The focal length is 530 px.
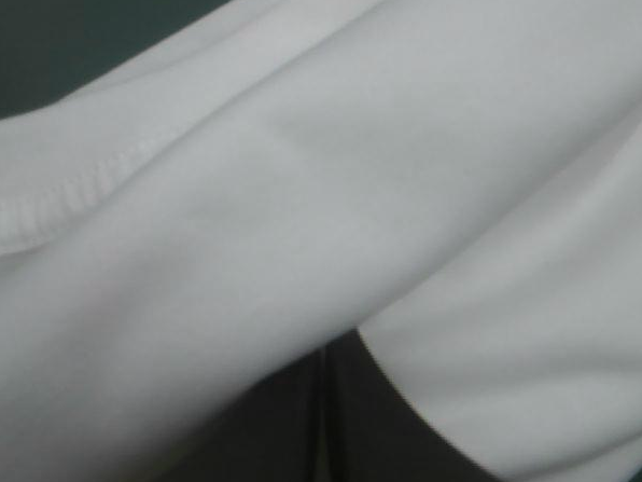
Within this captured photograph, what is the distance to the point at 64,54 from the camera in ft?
0.381

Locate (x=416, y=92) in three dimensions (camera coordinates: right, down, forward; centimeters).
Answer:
(2.0, -3.1, 11.1)

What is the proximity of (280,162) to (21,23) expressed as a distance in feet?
0.213

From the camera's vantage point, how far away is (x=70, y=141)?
11.0 cm

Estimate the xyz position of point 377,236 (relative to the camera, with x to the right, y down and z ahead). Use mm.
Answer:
(12, -1, 110)

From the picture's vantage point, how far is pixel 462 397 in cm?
13.0

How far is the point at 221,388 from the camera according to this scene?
10.3 cm

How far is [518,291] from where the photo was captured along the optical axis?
133mm

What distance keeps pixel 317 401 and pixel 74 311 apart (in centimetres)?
4.8

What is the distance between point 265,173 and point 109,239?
0.105 ft

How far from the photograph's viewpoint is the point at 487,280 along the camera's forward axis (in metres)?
0.132

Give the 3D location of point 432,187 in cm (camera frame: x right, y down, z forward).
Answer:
(2.4, -1.2, 11.3)

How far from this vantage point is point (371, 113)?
10.9cm

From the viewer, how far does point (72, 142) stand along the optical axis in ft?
0.361

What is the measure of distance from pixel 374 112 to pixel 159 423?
0.244ft

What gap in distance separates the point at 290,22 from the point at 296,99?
23 millimetres

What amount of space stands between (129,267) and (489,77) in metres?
0.084

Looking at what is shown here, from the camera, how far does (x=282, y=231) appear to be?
10.6 cm
